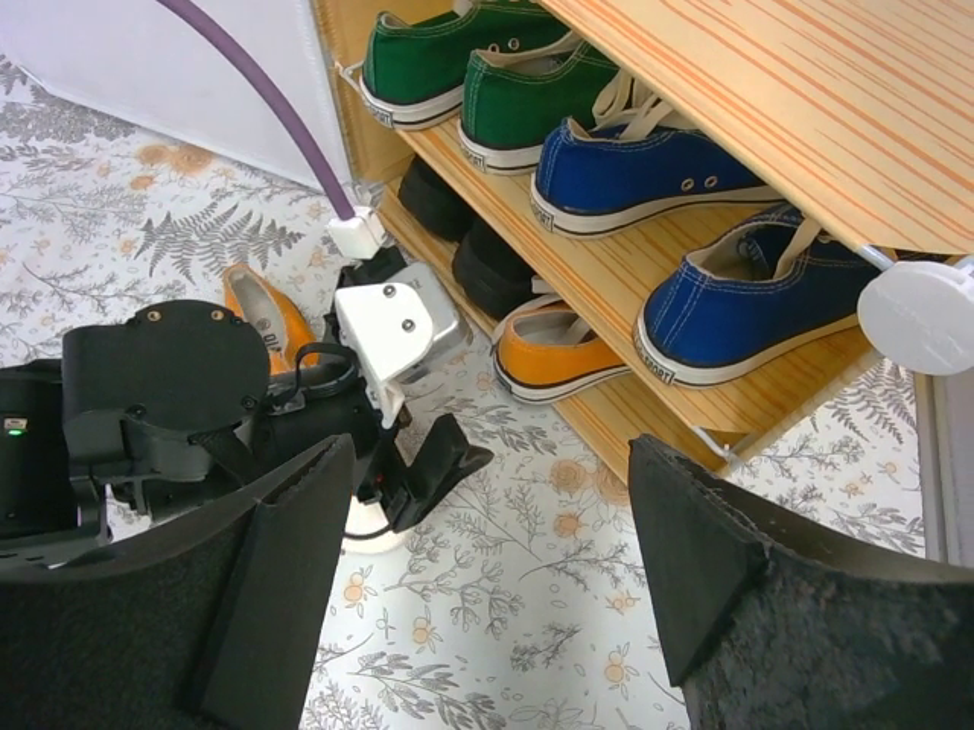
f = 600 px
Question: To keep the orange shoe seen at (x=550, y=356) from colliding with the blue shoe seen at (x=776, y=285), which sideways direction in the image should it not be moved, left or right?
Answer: right

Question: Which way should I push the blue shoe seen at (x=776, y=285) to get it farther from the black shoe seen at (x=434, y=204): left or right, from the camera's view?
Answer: right

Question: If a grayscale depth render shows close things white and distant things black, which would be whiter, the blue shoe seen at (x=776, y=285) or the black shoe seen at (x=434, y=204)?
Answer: the blue shoe

